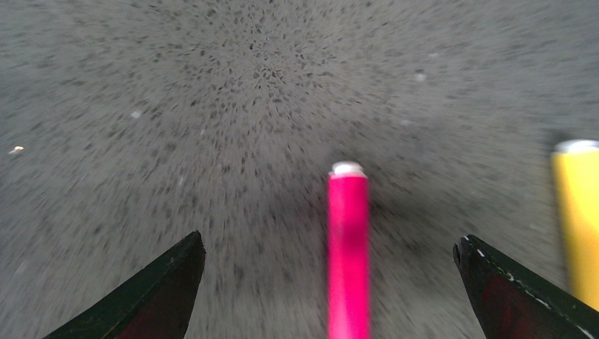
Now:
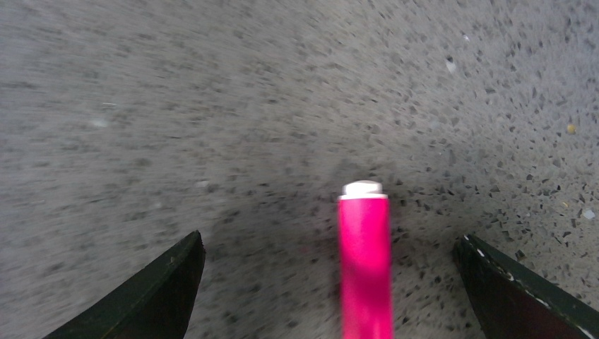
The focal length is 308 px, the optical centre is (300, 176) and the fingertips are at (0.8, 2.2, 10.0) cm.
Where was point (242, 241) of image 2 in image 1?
[249, 213]
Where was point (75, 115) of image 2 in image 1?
[112, 107]
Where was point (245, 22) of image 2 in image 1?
[255, 36]
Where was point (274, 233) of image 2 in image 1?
[275, 206]
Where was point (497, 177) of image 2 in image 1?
[455, 165]
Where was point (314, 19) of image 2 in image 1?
[311, 35]
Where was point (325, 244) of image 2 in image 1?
[317, 216]
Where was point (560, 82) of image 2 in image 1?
[505, 92]
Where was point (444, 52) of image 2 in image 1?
[414, 65]
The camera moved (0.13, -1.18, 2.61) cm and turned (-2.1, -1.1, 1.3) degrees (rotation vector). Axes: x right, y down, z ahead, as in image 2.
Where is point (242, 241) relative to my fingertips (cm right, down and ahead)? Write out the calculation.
In image 1: (249, 213)
Lens distortion: small
Corrected for the turn = (249, 213) rotated by (2.1, 1.1, -1.3) degrees = (256, 203)
Parallax in y = 203 - 241 = -38 px
Pixels from centre = 203 - 176 = 27 px
Depth = (focal length · move down - pixels from centre · move ahead) / parallax = (308 · (-1.18) - 27 · 2.61) / (-38) = (-363.44 - 70.47) / (-38) = -433.91 / (-38) = 11.4 cm
Right of the camera = (x - centre x) · depth / focal length = (242 - 300) · 11.4 / 308 = -2.1 cm
Down from the camera = (y - centre y) · depth / focal length = (241 - 176) · 11.4 / 308 = 2.4 cm
Offset = (right, down, depth) - fingertips = (-2.1, 2.4, 11.4) - (0.8, 2.2, 10.0) = (-2.9, 0.2, 1.4) cm
Is that point where the fingertips would close? maybe
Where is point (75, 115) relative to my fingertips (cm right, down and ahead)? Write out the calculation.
In image 1: (112, 107)
Lens distortion: small
Corrected for the turn = (112, 107) rotated by (2.1, 1.1, -1.3) degrees = (117, 100)
Parallax in x = 117 - 75 = 42 px
Pixels from centre = 117 - 300 = -183 px
Depth = (focal length · move right - pixels from centre · move ahead) / parallax = (308 · 0.13 - (-183) · 2.61) / 42 = (40.04 - (-477.63)) / 42 = 517.67 / 42 = 12.3 cm
Right of the camera = (x - centre x) · depth / focal length = (75 - 300) · 12.3 / 308 = -9.0 cm
Down from the camera = (y - centre y) · depth / focal length = (115 - 176) · 12.3 / 308 = -2.4 cm
Offset = (right, down, depth) - fingertips = (-9.0, -2.4, 12.3) - (0.8, 2.2, 10.0) = (-9.8, -4.6, 2.3) cm
Is that point where the fingertips would close? no
